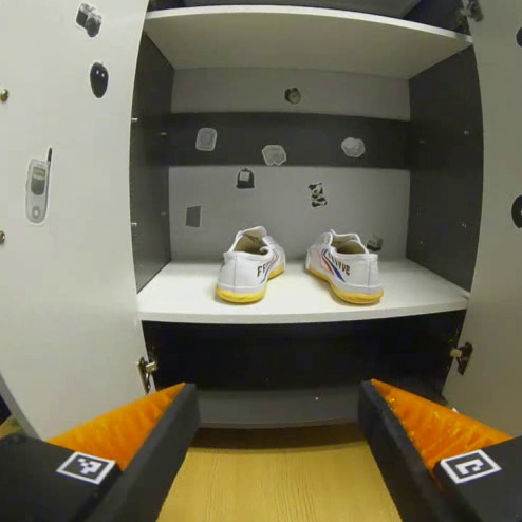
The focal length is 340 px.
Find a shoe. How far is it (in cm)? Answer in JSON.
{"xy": [253, 259], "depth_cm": 43.8}
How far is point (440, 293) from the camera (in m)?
0.444
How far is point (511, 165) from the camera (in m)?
0.320
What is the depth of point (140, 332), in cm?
39.3
